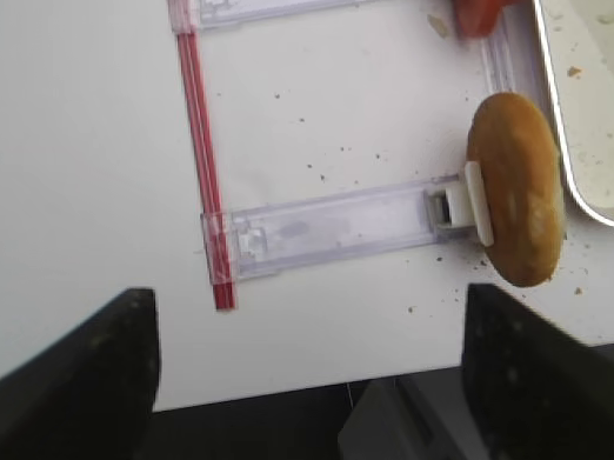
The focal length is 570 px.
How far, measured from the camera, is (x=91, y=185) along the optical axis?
1.045 ft

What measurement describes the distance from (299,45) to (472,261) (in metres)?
0.15

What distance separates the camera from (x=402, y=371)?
316mm

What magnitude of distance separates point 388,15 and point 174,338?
21.3 cm

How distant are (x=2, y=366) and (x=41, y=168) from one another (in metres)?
0.11

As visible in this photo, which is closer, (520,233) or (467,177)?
(520,233)

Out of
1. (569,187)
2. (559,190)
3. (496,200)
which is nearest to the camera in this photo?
(559,190)

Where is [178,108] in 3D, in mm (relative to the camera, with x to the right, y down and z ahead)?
(-72, -67, 317)

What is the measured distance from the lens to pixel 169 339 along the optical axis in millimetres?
318

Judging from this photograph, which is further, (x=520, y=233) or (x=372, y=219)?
(x=372, y=219)

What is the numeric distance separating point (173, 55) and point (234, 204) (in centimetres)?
9.0

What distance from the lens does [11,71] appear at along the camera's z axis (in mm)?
319

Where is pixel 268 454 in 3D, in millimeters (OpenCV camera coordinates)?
(-59, 344, 916)

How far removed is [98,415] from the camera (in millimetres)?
93

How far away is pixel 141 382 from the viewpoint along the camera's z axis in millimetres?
112

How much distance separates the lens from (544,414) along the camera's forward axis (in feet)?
0.28

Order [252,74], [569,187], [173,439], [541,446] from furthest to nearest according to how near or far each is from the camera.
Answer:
[173,439]
[252,74]
[569,187]
[541,446]

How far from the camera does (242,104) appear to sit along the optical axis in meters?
0.32

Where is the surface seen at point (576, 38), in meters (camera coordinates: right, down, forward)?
(0.147, -0.104, 0.310)

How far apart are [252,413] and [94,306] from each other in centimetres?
63.5

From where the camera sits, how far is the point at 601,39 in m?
0.31

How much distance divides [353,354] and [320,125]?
0.415 ft
